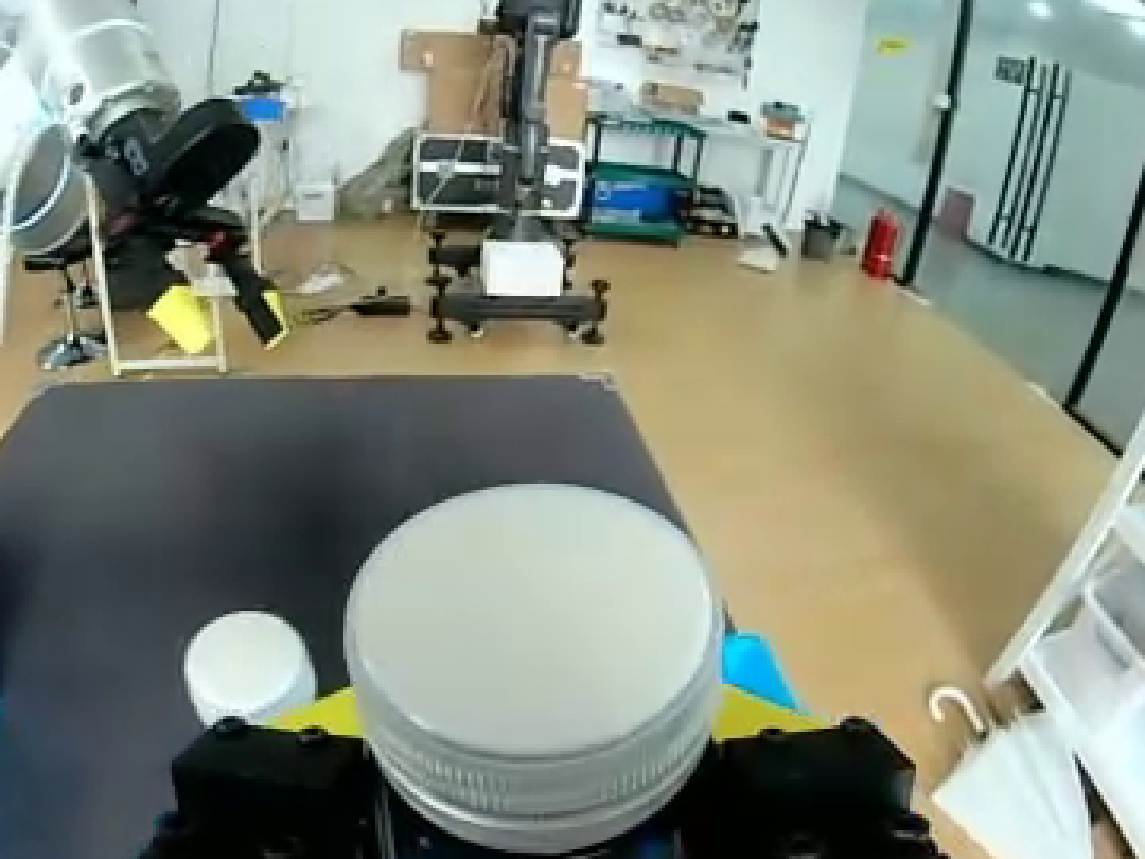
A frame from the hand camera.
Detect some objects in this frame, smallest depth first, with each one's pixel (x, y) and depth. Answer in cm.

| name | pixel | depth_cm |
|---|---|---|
| white bottle cap | [535, 669] | 7.3 |
| white bottle cap | [249, 666] | 17.3 |
| cardboard box | [421, 49] | 338.9 |
| cardboard box | [459, 100] | 352.1 |
| red fire extinguisher | [882, 237] | 387.7 |
| cardboard box | [659, 97] | 396.7 |

